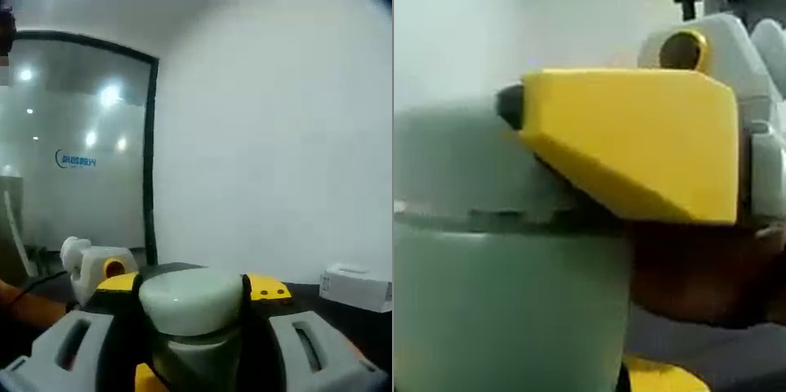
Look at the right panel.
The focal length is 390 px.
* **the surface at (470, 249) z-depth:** 6 cm
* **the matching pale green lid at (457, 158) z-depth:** 6 cm
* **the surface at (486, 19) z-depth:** 153 cm
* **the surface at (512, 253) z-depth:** 6 cm
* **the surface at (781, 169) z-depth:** 9 cm
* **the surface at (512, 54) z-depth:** 203 cm
